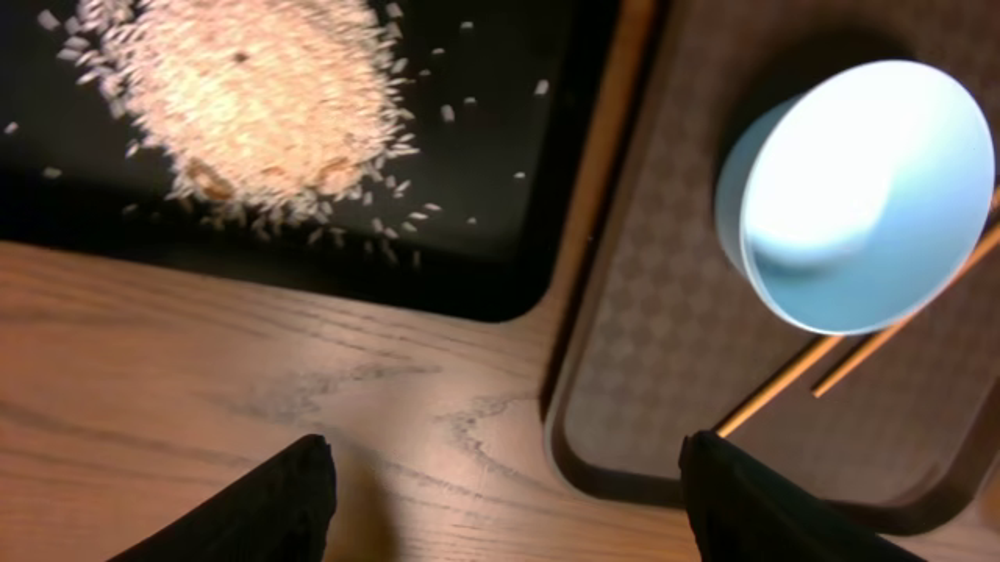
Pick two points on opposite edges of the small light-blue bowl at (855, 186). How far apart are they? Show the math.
Real size ≈ 12.1 cm
Edges: (806, 94), (919, 306)
Size in the image = √((919 − 806)² + (306 − 94)²) = 240 px
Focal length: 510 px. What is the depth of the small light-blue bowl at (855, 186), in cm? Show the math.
Depth = focal length × real size ÷ size in the image = 510 × 12.1 ÷ 240 = 25.7 cm
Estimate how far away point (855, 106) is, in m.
0.245
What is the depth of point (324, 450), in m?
0.096
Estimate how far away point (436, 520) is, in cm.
29.7
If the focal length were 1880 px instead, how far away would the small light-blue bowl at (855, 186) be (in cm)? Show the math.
Depth = focal length × real size ÷ size in the image = 1880 × 12.1 ÷ 240 = 94.8 cm
